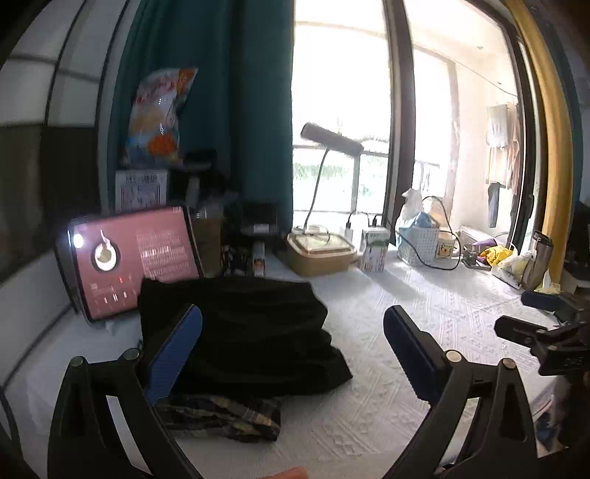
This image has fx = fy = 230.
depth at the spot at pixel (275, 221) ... 20.4 inches
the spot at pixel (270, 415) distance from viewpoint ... 7.3 inches
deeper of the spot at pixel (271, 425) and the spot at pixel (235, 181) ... the spot at pixel (235, 181)
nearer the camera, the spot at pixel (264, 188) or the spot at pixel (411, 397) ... the spot at pixel (411, 397)
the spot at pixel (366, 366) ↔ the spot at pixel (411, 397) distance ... 3.3 inches
